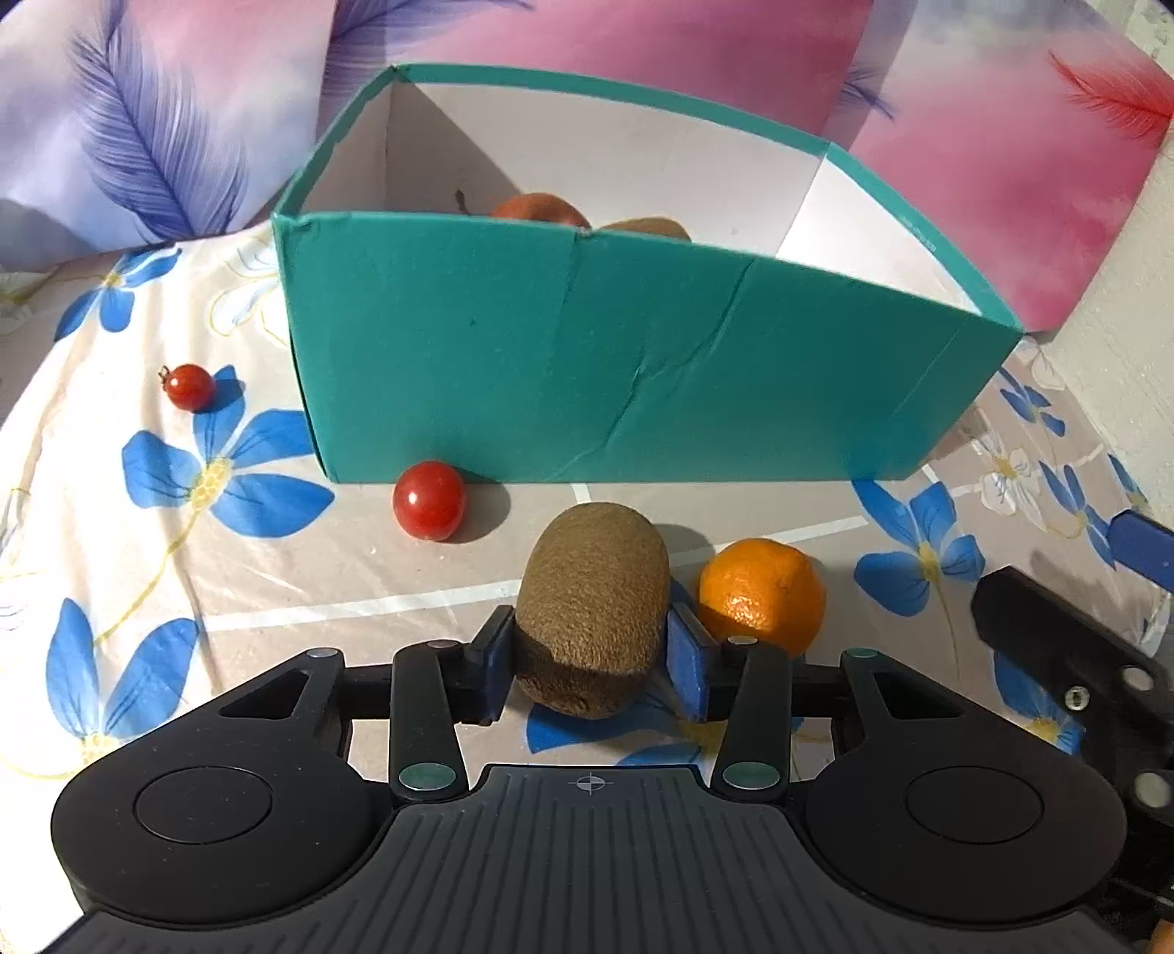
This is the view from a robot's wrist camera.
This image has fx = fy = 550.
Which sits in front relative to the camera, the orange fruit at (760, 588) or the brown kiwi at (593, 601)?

brown kiwi

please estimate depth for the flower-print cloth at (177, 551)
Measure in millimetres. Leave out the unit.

159

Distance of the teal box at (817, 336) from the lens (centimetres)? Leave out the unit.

16.3

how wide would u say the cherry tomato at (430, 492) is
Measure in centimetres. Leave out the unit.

2.5

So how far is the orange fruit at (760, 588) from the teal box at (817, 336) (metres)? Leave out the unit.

0.083

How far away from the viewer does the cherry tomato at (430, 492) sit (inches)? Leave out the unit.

6.9

